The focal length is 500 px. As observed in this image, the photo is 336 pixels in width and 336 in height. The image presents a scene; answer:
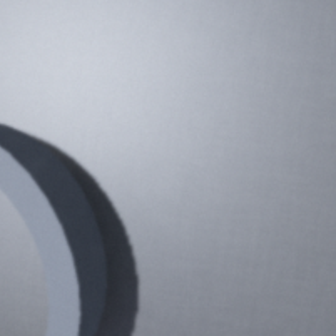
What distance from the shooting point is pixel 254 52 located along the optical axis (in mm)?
140

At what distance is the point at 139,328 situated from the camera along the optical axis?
156 millimetres

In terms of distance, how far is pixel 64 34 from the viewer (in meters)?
0.151

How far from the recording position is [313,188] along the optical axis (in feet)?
0.460

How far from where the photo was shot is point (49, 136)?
155 millimetres

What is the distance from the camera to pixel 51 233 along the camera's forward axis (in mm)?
132

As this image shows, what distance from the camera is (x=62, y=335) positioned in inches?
5.32

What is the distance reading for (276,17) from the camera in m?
0.138

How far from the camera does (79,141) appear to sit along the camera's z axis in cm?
15.3
